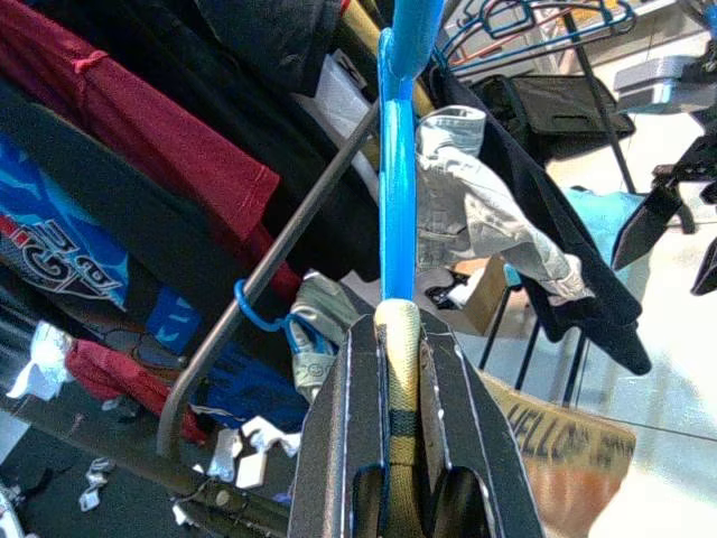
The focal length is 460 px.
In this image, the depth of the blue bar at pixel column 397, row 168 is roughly 0.11 m.
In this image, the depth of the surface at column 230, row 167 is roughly 0.45 m.
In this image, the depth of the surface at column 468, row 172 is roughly 0.53 m.
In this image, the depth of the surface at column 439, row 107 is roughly 0.65 m.
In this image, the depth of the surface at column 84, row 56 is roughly 0.39 m.
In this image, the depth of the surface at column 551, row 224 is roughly 0.61 m.
